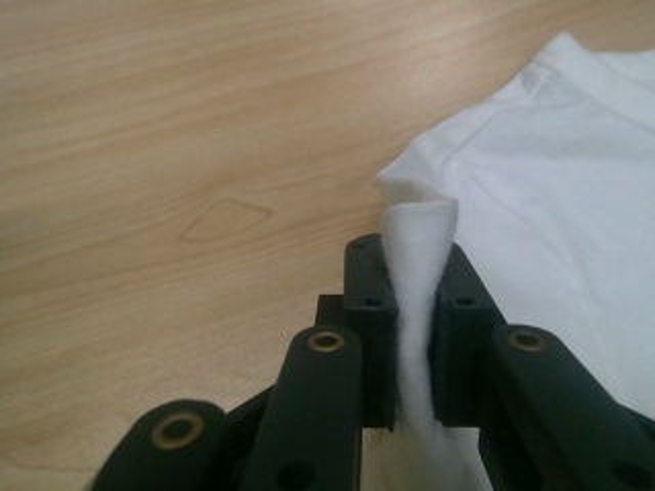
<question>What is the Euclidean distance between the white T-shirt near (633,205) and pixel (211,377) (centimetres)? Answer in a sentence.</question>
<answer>The vector from the white T-shirt near (633,205) to pixel (211,377) has a length of 15.1 centimetres.</answer>
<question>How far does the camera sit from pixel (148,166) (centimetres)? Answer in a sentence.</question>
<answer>The z-distance from the camera to pixel (148,166) is 16.8 centimetres.</answer>
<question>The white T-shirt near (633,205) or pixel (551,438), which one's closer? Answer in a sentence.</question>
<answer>Of the white T-shirt near (633,205) and pixel (551,438), the one nearer the lens is pixel (551,438).</answer>
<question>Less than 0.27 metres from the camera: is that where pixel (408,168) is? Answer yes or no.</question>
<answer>yes</answer>
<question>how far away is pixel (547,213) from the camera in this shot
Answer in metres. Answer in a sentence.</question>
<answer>In camera coordinates, pixel (547,213) has a depth of 0.149 metres.</answer>
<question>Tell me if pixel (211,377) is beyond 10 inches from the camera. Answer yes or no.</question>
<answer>no</answer>
